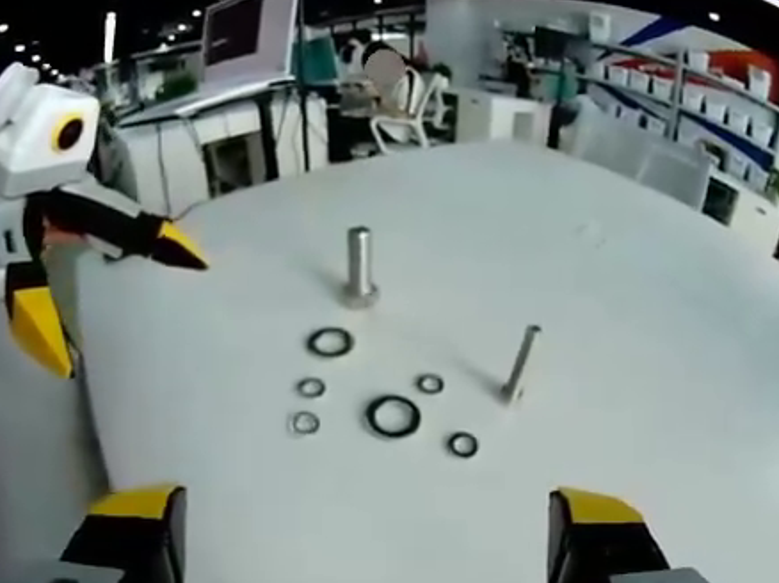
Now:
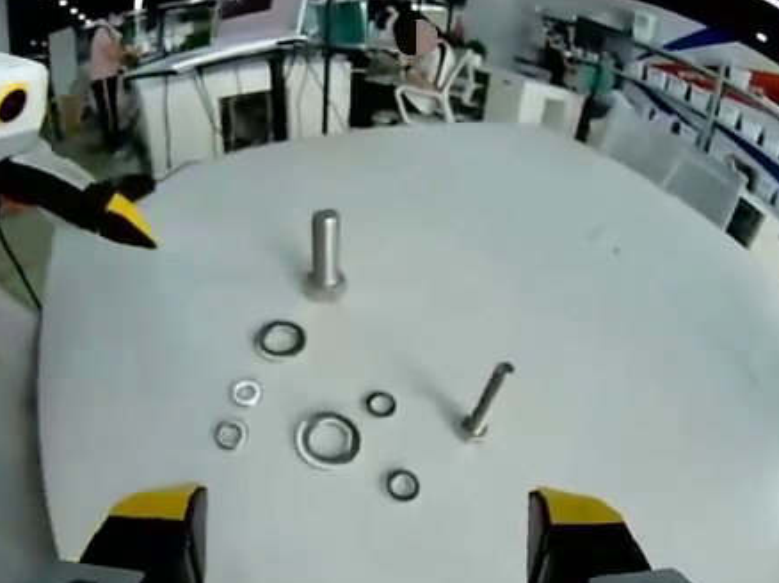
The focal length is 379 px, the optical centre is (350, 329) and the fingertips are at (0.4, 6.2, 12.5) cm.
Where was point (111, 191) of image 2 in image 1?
[158, 219]
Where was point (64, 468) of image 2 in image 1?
[137, 468]
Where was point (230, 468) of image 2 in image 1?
[310, 449]
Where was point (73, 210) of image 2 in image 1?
[124, 237]
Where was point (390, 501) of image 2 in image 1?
[454, 459]
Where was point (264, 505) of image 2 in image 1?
[347, 477]
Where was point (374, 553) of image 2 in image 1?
[450, 504]
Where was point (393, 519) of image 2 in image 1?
[458, 475]
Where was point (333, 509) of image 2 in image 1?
[404, 472]
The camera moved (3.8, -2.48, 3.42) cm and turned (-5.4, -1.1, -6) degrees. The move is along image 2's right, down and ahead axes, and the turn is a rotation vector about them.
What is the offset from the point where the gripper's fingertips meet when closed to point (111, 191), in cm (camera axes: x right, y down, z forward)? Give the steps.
Same point in image 1: (158, 219)
Lens distortion: too large to triangulate
Depth ≈ 20.8 cm
Right of the camera ≈ -16.3 cm
Down from the camera ≈ -9.4 cm
Offset = (right, down, depth) − fingertips = (-16.3, -9.4, 20.8) − (0.4, 6.2, 12.5) = (-16.7, -15.6, 8.3) cm
Between the fingers? no
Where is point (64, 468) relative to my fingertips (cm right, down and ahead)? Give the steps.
Same point in image 1: (137, 468)
Lens distortion: too large to triangulate
Depth ≈ 16.8 cm
Right of the camera ≈ -17.2 cm
Down from the camera ≈ 8.4 cm
Offset = (right, down, depth) − fingertips = (-17.2, 8.4, 16.8) − (0.4, 6.2, 12.5) = (-17.6, 2.2, 4.3) cm
Between the fingers? no
